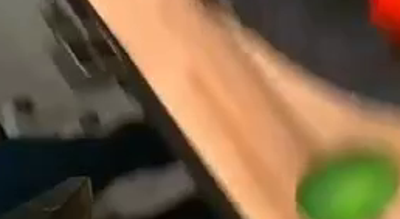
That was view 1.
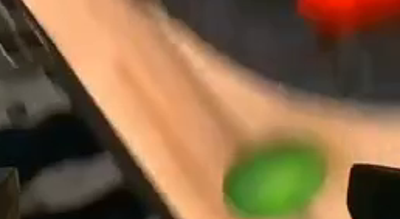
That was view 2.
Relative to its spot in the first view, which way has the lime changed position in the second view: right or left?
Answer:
left
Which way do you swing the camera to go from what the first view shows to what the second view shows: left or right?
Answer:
right
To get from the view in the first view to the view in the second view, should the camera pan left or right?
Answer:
right
